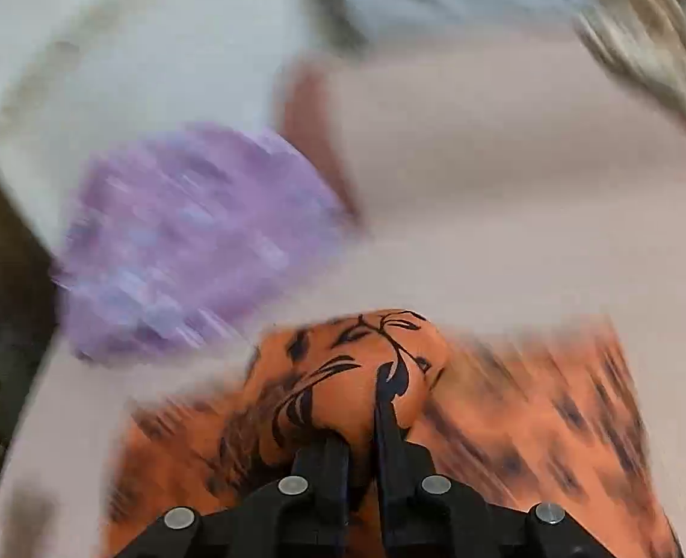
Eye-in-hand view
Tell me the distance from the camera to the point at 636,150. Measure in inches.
15.5 in.
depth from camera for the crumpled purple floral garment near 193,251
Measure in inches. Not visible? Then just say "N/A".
16.1 in.
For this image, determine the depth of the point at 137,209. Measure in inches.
20.9 in.
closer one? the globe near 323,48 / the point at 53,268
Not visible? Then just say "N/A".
N/A
